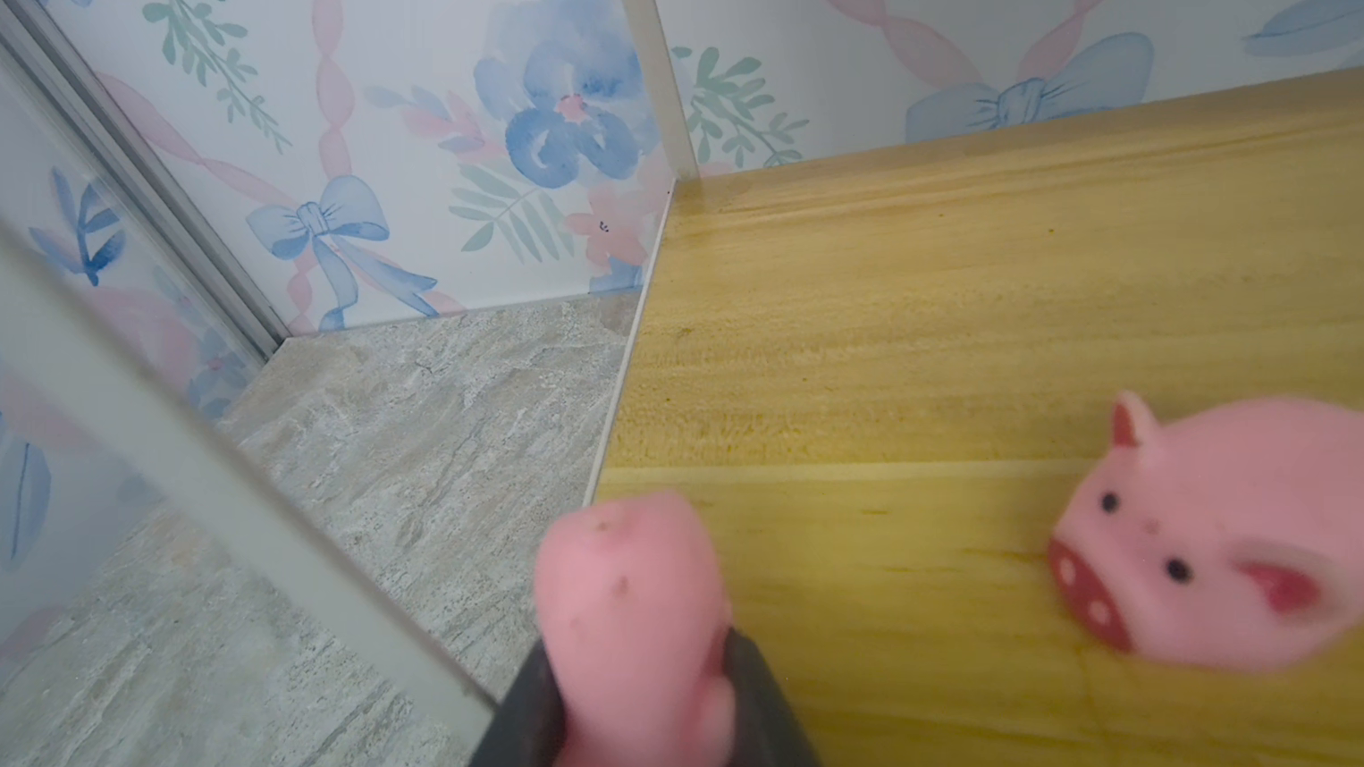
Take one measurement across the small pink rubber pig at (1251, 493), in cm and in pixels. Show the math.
Physical span ≈ 3.7 cm
Edges: (1235, 668), (1260, 398)
Apparent span = sqrt((1260 - 1235)^2 + (668 - 398)^2) = 271 px
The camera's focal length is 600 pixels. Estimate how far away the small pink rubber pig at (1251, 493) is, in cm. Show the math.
Distance = focal length * physical span / apparent span = 600 * 3.7 / 271 = 8.2 cm
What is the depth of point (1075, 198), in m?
0.18
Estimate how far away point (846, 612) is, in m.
0.11
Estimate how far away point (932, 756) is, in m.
0.09
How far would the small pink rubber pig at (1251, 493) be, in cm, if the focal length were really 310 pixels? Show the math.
Distance = focal length * physical span / apparent span = 310 * 3.7 / 271 = 4.2 cm
